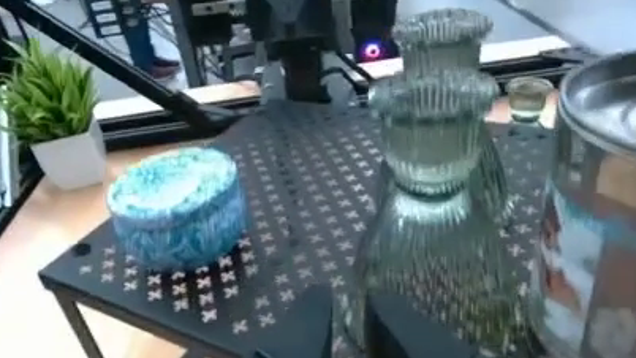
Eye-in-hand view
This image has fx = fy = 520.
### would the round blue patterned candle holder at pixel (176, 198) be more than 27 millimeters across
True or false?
True.

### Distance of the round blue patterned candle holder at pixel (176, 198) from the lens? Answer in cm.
About 22.0 centimeters from the camera.

